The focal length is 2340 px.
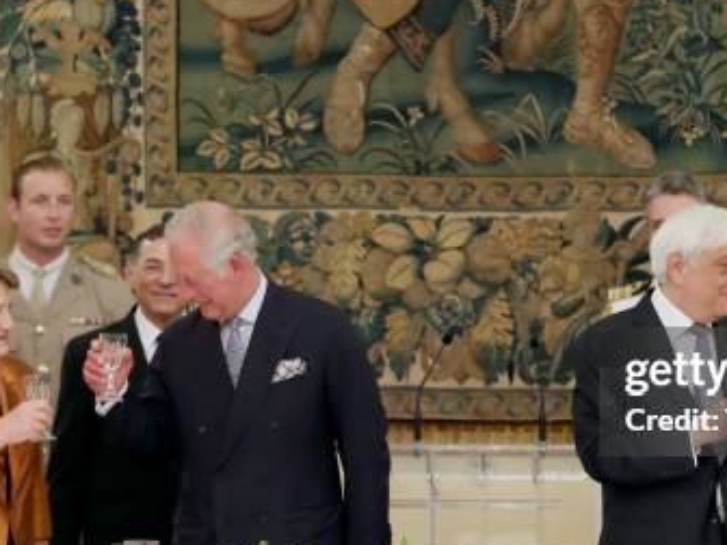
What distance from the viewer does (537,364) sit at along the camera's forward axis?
30.4 feet

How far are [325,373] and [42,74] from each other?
3.63m

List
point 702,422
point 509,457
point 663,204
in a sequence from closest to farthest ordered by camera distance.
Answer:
point 702,422 → point 663,204 → point 509,457

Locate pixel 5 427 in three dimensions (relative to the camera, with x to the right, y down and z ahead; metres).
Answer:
(-0.92, 0.40, 6.10)

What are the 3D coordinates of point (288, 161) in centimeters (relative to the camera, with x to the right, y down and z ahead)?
(-30, -45, 943)

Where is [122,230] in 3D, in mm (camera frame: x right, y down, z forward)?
(-950, -167, 9300)

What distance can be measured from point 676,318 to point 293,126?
3.72m

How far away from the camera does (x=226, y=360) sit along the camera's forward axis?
20.1ft

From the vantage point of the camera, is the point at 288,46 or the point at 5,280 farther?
the point at 288,46

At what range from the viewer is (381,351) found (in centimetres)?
929

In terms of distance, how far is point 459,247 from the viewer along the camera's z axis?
9.37 meters

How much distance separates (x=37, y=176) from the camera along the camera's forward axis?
7862 millimetres

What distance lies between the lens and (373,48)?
371 inches

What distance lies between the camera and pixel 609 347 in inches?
235

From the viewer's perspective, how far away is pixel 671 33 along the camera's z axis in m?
9.31

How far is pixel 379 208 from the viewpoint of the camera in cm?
940

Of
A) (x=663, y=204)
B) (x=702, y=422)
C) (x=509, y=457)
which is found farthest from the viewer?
(x=509, y=457)

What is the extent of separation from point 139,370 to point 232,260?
3.19 ft

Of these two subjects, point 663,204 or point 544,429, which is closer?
point 663,204

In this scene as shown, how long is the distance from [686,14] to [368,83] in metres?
1.30

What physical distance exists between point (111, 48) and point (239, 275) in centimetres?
352

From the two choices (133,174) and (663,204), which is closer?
(663,204)

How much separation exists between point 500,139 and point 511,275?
553 millimetres
